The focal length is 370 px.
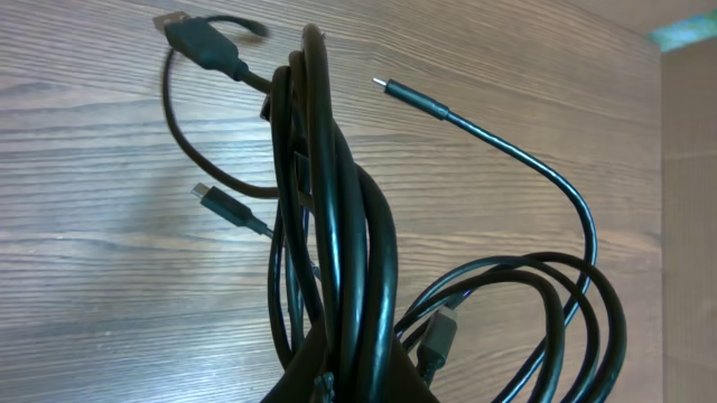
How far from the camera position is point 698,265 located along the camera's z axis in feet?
2.141

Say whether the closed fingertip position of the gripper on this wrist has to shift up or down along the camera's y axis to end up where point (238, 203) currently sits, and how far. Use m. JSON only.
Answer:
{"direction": "up", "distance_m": 0.033}

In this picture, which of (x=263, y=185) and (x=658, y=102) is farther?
(x=658, y=102)

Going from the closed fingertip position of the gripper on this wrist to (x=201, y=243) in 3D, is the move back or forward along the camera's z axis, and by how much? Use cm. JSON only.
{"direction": "forward", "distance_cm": 24.1}

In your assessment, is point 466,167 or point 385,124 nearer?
point 385,124

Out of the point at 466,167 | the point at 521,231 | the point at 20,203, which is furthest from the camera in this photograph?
the point at 521,231

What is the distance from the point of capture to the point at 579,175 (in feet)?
1.948

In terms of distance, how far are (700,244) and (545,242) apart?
350mm

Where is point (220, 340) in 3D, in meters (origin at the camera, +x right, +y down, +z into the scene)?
(-0.132, 0.131, 0.342)

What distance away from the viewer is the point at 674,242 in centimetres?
68.4

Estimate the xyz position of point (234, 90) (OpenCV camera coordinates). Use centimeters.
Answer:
(-12.2, -10.9, 35.3)

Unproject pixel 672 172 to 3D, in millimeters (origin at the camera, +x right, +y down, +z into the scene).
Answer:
(603, -56, 694)

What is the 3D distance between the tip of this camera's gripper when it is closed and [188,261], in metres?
0.284

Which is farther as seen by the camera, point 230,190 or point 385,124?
point 385,124

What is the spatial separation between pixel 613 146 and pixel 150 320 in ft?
2.419

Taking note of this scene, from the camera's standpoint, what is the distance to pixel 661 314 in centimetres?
69.4

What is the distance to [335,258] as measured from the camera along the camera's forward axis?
0.067m

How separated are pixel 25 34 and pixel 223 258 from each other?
23.6 centimetres

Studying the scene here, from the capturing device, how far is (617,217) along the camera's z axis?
0.639m

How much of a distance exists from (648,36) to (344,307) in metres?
0.907

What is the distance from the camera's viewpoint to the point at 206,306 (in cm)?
33.8

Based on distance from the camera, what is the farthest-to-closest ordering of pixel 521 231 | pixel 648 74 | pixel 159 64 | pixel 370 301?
pixel 648 74
pixel 521 231
pixel 159 64
pixel 370 301

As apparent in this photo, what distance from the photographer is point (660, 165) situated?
708 millimetres

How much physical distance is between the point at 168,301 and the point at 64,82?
0.202 metres

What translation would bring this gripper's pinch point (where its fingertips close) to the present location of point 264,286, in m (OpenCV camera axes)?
(-0.093, 0.050, 0.267)

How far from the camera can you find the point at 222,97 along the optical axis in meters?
0.348

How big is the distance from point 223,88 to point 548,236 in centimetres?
49.4
